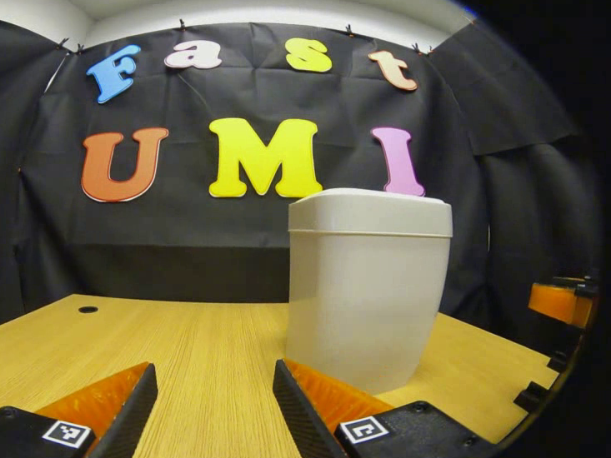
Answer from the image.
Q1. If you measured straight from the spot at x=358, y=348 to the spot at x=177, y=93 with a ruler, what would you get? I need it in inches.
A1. The distance is about 37.1 inches.

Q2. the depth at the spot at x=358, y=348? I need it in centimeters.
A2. I'd say 26.8 centimeters.

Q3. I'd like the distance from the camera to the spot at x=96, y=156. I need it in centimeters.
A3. Looks like 61.7 centimeters.

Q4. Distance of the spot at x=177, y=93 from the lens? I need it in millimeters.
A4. Roughly 727 millimeters from the viewpoint.

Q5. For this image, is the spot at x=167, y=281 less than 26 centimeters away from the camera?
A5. No.

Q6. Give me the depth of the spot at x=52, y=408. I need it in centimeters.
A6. I'd estimate 4.3 centimeters.

